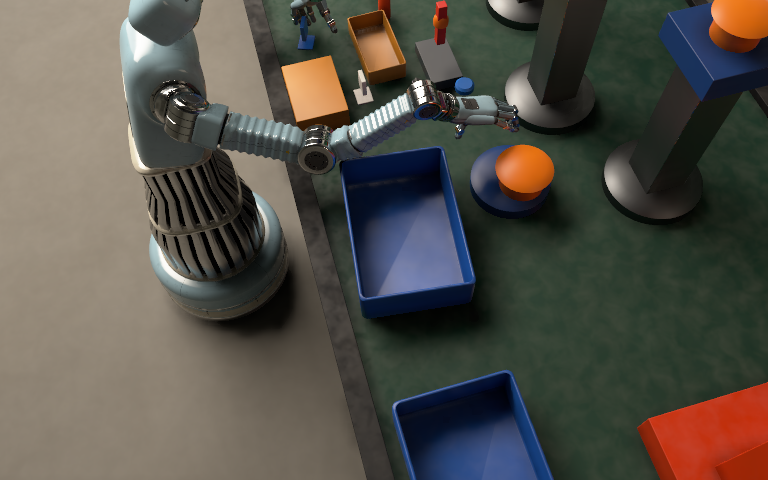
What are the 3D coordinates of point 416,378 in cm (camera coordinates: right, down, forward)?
(7.2, 30.6, 151.0)

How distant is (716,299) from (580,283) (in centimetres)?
30.9

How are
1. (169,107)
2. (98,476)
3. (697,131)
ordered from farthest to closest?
(98,476) > (169,107) > (697,131)

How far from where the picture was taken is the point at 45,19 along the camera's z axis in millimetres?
3279

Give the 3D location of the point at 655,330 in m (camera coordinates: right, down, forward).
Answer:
(0.614, 0.205, 1.547)

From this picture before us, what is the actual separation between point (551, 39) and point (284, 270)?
131.6 centimetres

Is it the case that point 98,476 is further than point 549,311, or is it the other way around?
point 98,476

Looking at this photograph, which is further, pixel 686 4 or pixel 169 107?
pixel 686 4

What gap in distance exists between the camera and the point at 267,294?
246.2cm

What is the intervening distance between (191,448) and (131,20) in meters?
1.430

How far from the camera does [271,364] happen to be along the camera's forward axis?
2422 millimetres

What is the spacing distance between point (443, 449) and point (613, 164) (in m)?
0.824

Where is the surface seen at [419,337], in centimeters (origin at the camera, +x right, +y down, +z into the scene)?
(8.1, 22.2, 155.6)

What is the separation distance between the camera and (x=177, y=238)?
2.155 m

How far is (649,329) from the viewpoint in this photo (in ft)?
5.081

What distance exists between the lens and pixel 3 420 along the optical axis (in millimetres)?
2354

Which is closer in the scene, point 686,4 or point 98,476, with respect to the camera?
point 686,4

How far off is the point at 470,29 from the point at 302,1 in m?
0.509

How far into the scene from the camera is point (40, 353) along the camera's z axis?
2467 millimetres

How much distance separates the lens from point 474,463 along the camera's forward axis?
1413 mm

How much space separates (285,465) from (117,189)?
1.335m

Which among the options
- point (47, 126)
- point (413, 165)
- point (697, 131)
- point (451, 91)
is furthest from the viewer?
point (47, 126)

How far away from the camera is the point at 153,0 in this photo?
4.688ft
